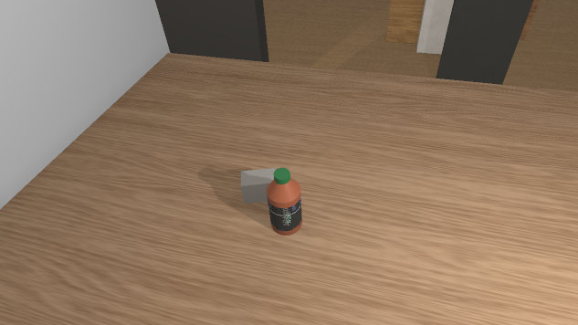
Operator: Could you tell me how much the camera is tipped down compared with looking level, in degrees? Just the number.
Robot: 45
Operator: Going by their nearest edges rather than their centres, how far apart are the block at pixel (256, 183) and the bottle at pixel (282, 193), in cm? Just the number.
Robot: 2.8
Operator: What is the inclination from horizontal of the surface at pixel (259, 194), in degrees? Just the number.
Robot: 90
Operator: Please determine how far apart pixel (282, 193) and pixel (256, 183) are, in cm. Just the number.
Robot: 11.5
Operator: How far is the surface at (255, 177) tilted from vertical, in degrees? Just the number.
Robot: 90
